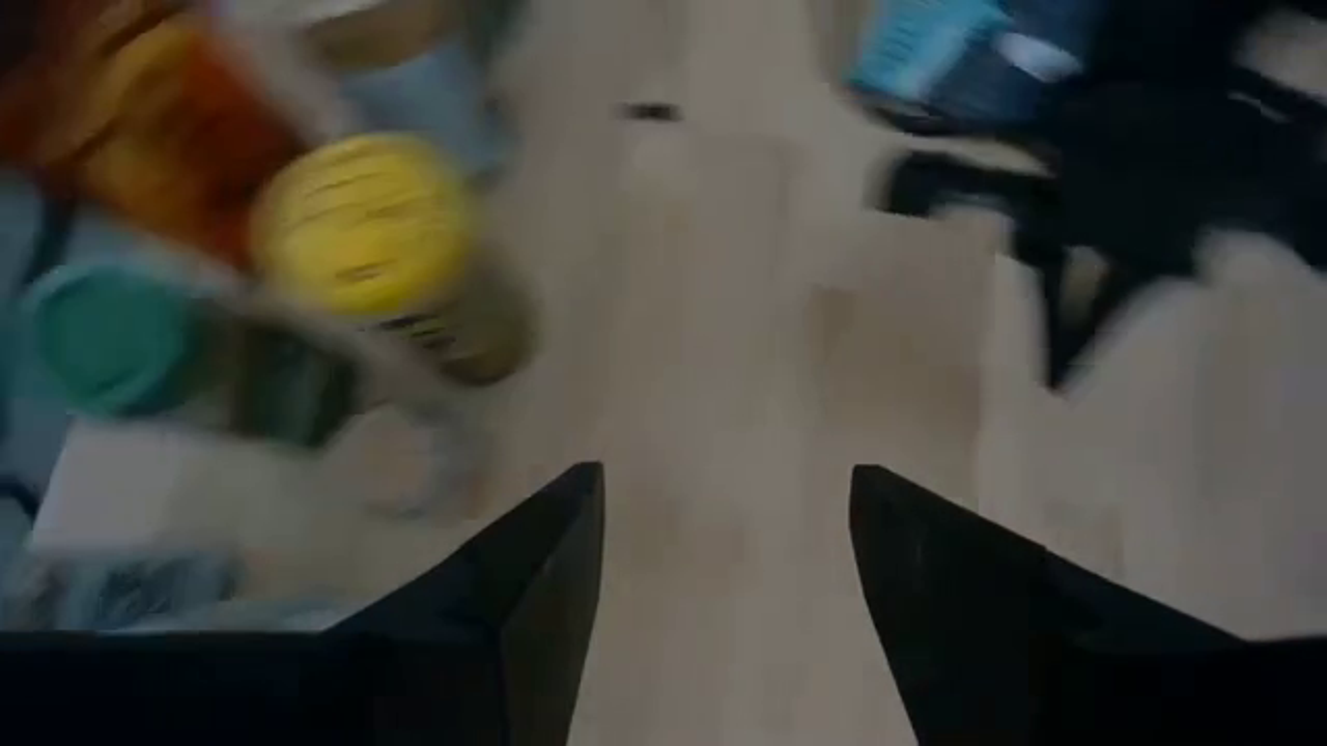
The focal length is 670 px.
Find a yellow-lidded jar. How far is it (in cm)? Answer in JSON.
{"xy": [365, 226], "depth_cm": 16.6}
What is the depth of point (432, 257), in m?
0.166
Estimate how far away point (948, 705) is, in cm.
7.7
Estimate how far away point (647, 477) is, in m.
0.403
